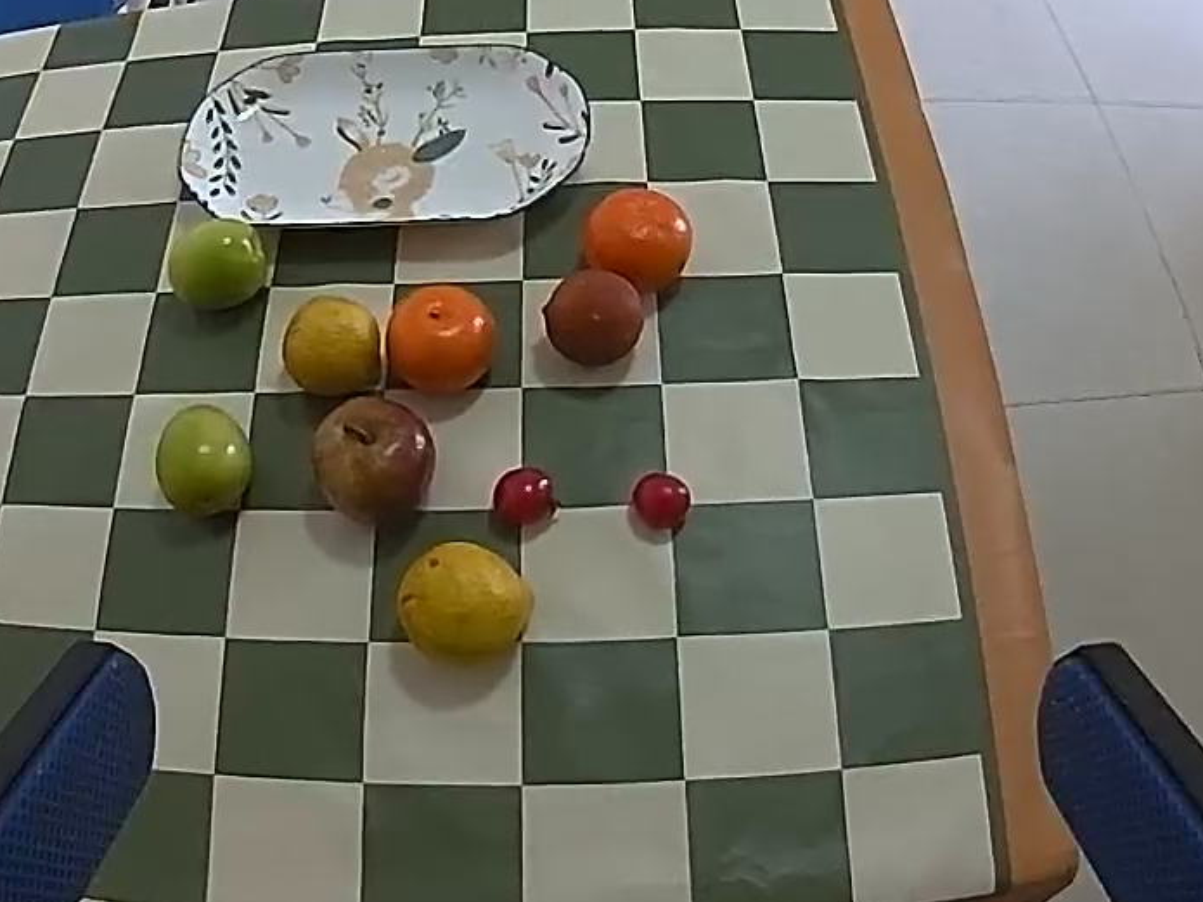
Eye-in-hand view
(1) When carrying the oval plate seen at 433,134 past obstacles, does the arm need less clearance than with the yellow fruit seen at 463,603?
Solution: no
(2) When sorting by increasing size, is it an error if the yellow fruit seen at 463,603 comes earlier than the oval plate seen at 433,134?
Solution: no
